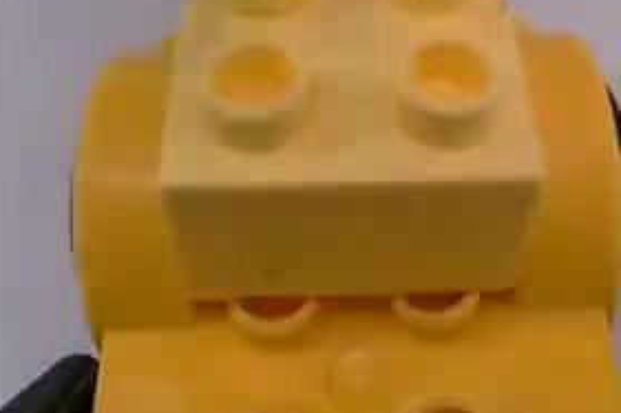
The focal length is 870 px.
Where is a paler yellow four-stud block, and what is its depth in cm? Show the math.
Location: (348, 144)
Endpoints: (167, 110), (530, 103)
Span in the image = √((530 − 167)² + (110 − 103)²) = 363 px
True span ≈ 3.3 cm
Depth = focal length × true span / span in the image = 870 × 3.3 / 363 = 7.9 cm
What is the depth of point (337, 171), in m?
0.074
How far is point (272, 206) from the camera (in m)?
0.075
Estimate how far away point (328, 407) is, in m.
0.080
